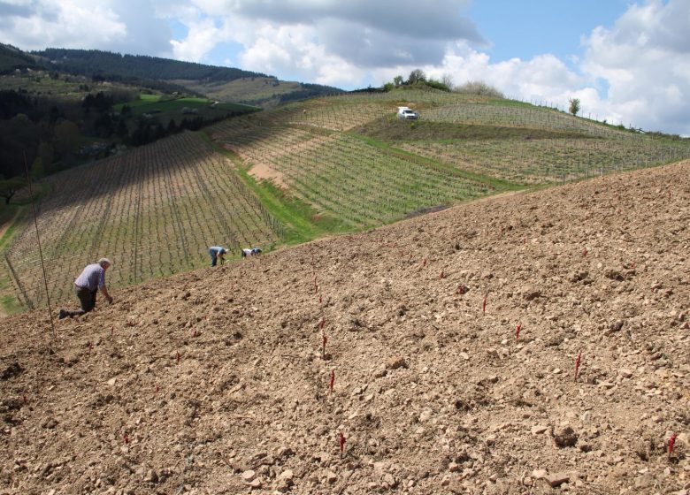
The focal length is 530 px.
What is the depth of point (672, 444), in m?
6.22
